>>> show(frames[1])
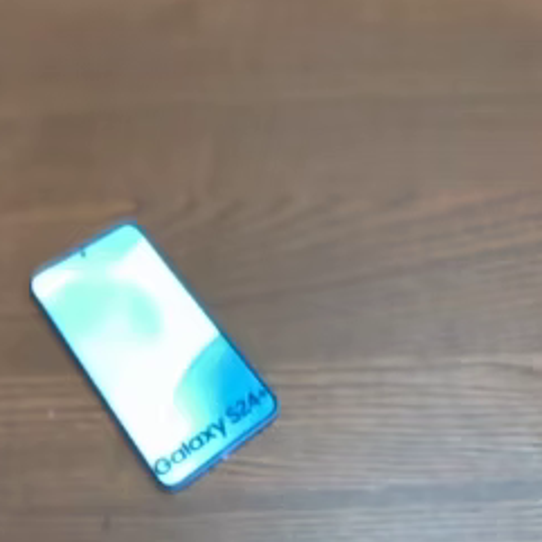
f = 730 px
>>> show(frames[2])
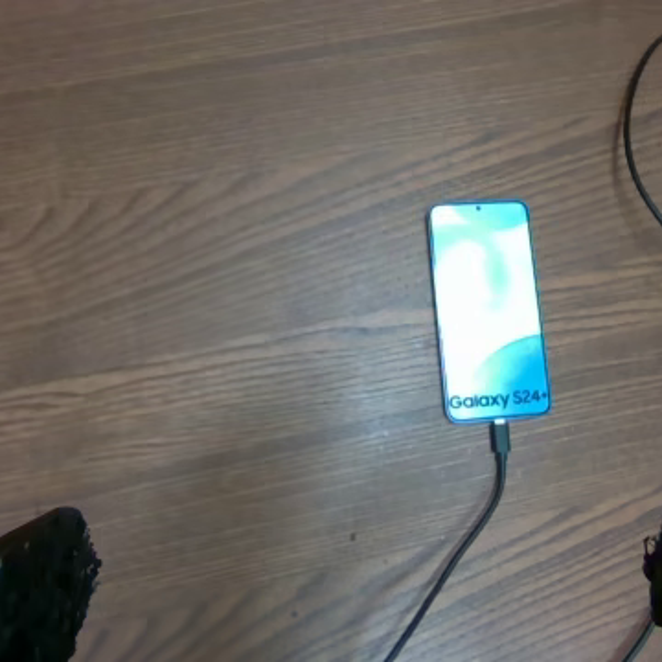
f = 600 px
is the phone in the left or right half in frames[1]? left
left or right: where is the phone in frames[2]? right
